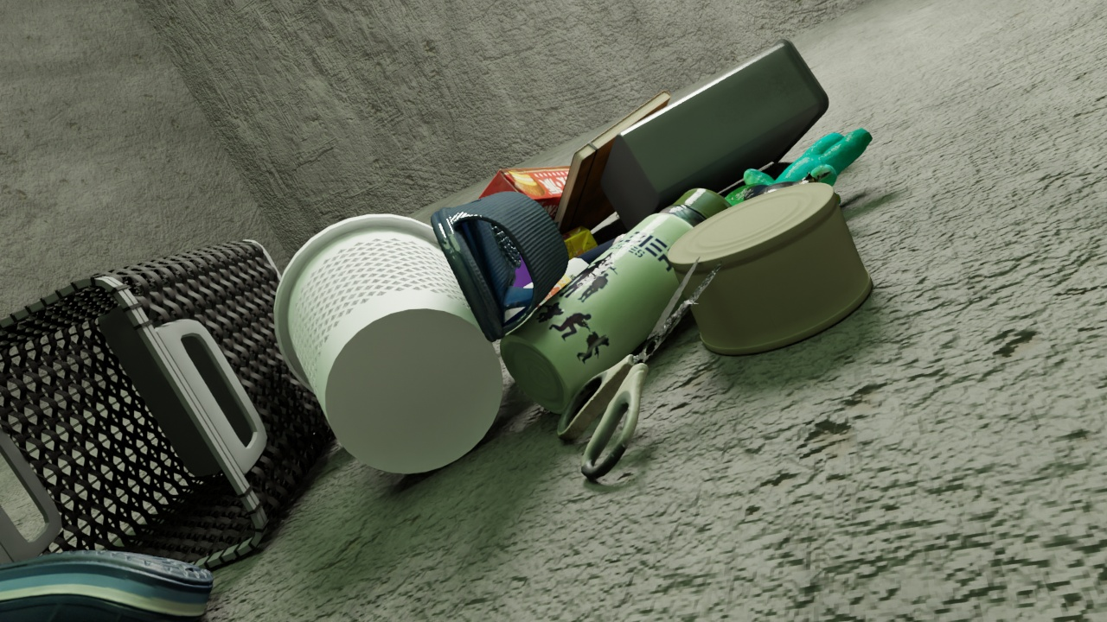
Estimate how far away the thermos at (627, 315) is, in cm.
64.2
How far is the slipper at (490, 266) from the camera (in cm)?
63.4
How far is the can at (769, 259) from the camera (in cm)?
57.7
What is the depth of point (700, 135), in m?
0.888
